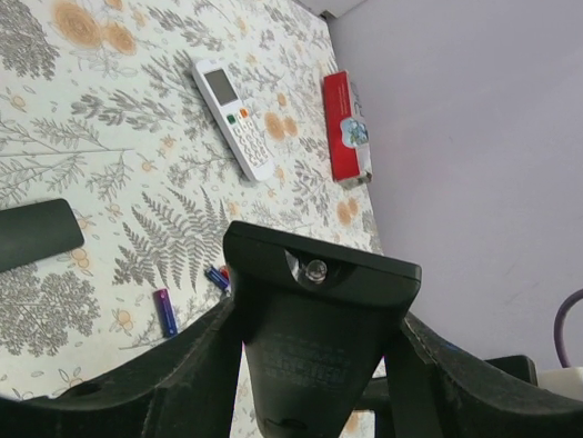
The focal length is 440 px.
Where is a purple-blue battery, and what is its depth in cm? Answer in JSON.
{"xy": [167, 319], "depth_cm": 37.1}
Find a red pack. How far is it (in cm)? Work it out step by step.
Position in the image: (350, 148)
Opposite edges: (340, 72), (353, 183)
Apparent size = sqrt((353 - 340)**2 + (183 - 72)**2) = 112 px
True size ~ 18.4 cm
Depth = focal length * true size / apparent size = 440 * 18.4 / 112 = 72.3 cm
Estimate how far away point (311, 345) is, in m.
0.124
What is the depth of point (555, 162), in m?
0.672
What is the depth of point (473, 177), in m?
0.737
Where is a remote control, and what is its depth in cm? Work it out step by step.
Position in the image: (235, 122)
Opposite edges: (202, 61), (266, 178)
Apparent size = sqrt((266 - 202)**2 + (178 - 61)**2) = 133 px
True size ~ 14.0 cm
Depth = focal length * true size / apparent size = 440 * 14.0 / 133 = 46.3 cm
